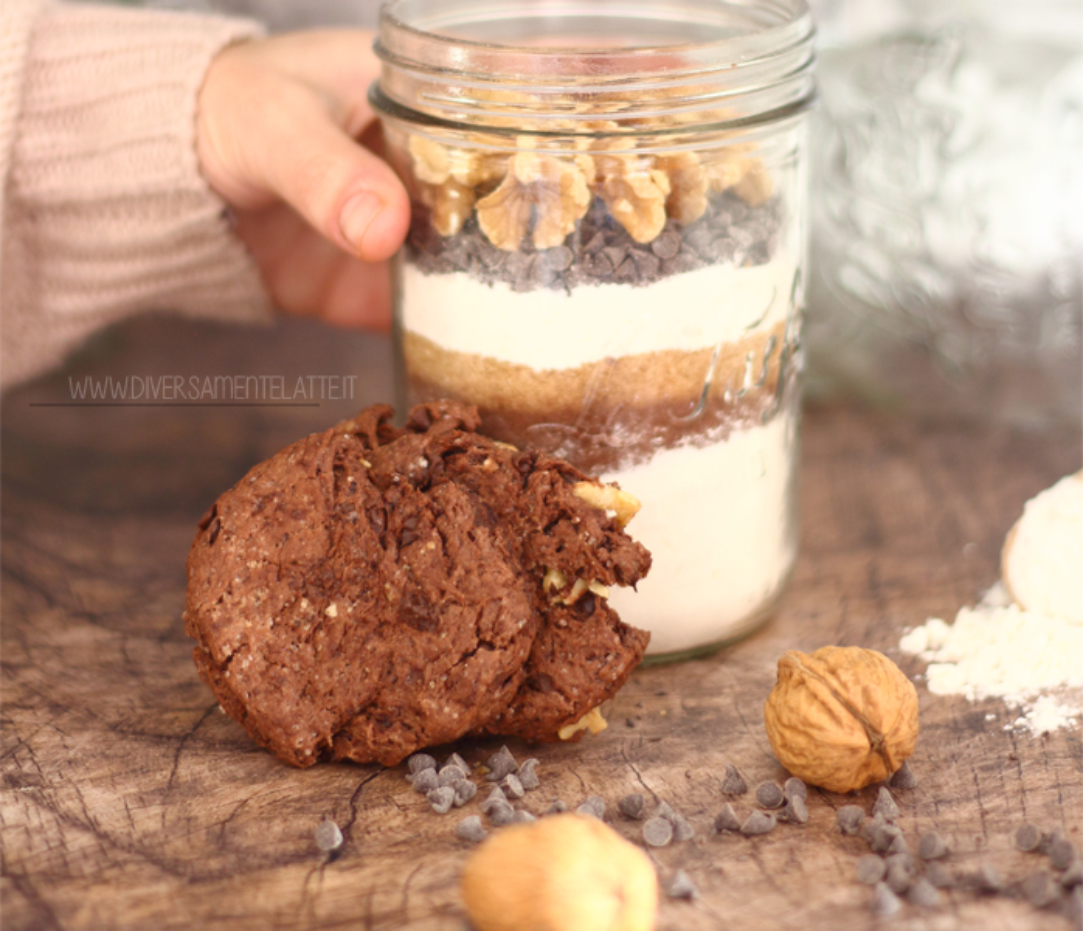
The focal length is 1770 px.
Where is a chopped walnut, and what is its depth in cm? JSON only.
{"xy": [534, 200], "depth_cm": 35.7}
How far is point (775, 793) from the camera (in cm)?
34.0
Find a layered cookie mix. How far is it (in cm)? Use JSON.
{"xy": [626, 345], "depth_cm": 36.2}
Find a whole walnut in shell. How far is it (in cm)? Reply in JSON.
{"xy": [841, 717], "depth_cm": 33.8}
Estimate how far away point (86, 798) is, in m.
0.345
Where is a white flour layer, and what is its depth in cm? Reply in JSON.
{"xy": [595, 314], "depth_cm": 36.0}
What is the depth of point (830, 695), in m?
0.342
